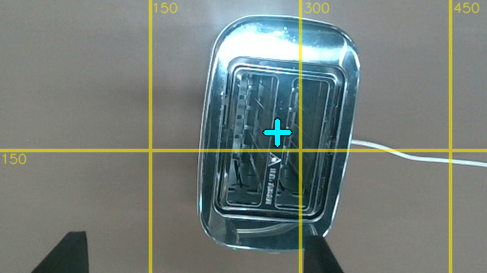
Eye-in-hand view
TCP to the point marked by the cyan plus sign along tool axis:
22.0 centimeters.
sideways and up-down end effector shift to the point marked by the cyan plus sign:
6.9 centimeters right and 1.0 centimeters up.
